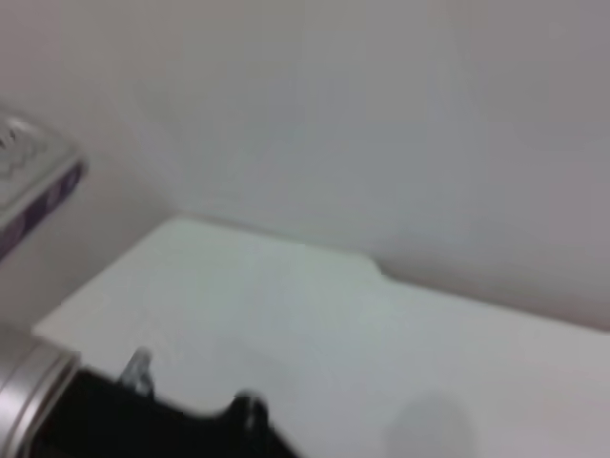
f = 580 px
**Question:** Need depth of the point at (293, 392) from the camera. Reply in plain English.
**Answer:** The distance from the camera to the point at (293, 392) comes out to 46.2 cm.

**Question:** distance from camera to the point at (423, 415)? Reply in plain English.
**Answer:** The estimated depth of the point at (423, 415) from the camera is 40.7 cm.

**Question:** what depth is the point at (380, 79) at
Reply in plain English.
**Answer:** The depth at the point at (380, 79) is 41.5 cm.

